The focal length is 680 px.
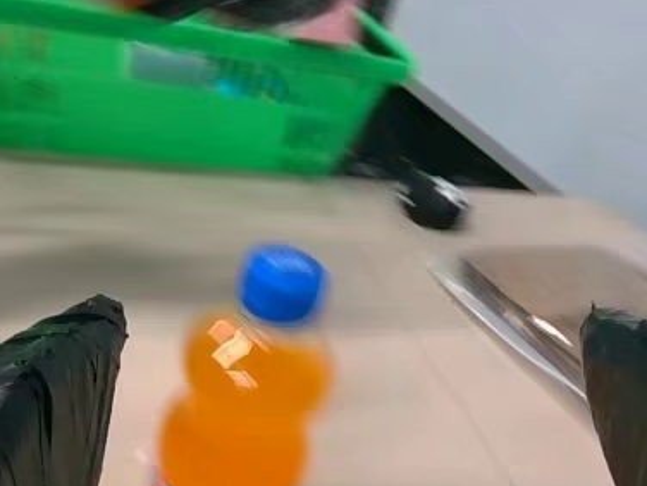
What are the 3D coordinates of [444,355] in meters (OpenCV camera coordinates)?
(0.083, 0.078, 0.467)

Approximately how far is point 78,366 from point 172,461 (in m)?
0.183

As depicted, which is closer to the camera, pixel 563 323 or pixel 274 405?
pixel 274 405

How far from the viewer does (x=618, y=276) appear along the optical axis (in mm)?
559

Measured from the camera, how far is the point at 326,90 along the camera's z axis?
601 mm

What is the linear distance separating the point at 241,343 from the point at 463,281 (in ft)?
1.103

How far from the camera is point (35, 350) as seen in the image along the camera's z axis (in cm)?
7.5

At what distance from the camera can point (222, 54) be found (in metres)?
0.542

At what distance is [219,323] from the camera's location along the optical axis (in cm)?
23.8

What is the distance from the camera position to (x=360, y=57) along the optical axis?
0.583 m

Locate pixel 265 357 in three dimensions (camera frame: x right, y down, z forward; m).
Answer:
(-0.020, 0.039, 0.229)

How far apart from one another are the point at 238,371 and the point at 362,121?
0.440 meters

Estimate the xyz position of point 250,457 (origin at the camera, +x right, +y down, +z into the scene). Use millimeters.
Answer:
(-26, 77, 238)

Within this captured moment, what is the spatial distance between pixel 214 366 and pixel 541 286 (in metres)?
0.343

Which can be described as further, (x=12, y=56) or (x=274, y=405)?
(x=12, y=56)

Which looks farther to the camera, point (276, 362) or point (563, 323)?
point (563, 323)

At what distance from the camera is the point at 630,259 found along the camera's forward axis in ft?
1.965

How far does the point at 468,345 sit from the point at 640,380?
0.409 metres

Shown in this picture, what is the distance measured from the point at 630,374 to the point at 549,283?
17.75 inches

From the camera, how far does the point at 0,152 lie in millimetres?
527

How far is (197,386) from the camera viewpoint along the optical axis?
0.240m
